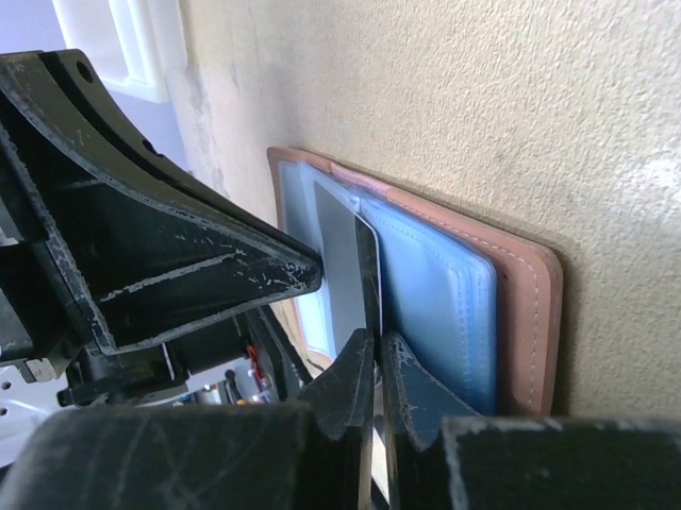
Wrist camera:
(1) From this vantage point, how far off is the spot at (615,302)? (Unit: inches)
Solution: Looks like 2.8 in.
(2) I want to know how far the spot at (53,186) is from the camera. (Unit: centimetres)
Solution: 15.2 cm or so.
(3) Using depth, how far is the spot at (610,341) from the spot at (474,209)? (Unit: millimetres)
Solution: ~39 mm
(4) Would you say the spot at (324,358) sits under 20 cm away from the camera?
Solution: no
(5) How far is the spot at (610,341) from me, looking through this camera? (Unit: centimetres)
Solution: Roughly 7.4 cm.
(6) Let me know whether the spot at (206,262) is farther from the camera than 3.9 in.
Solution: yes
